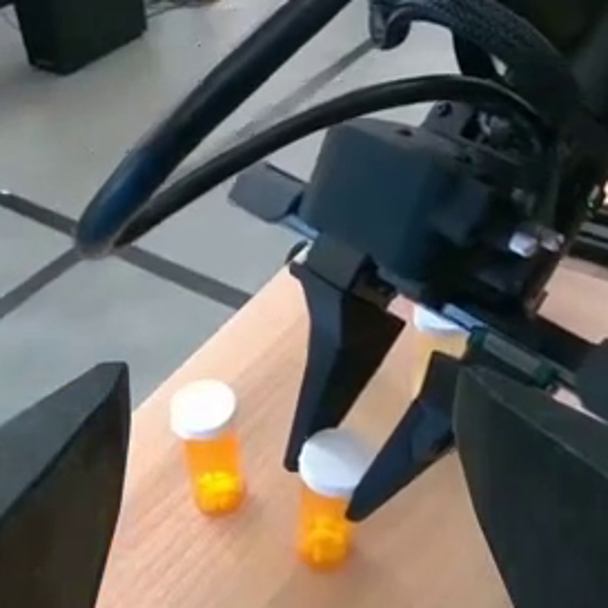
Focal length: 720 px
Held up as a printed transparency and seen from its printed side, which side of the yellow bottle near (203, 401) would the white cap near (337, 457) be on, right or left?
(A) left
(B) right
(B)
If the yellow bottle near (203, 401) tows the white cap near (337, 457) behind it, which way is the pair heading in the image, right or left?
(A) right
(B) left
(B)
